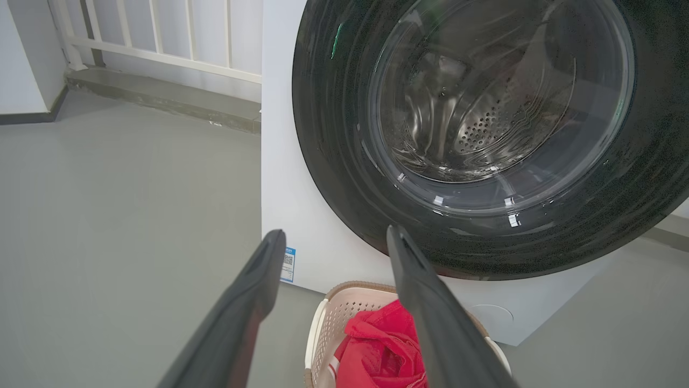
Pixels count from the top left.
Given the spot at pixel 71,373 and the spot at pixel 253,201, return the one closer to the camera.
The spot at pixel 71,373.
i need the depth for the spot at pixel 61,336
(Unit: centimeters)
About 39.9 cm.
How far is the spot at pixel 140,350 from where the picture was taken (centimeters)?
About 41.1 cm.
Is the camera closer to the spot at pixel 63,256 than to the spot at pixel 343,115?
No.
how far between the spot at pixel 180,234 and the spot at pixel 253,201
(Unit: centimeters)
About 20.9 cm.
Estimate how far from the lens the spot at pixel 180,234 is. (Unit: centimeters)
About 62.8 cm.
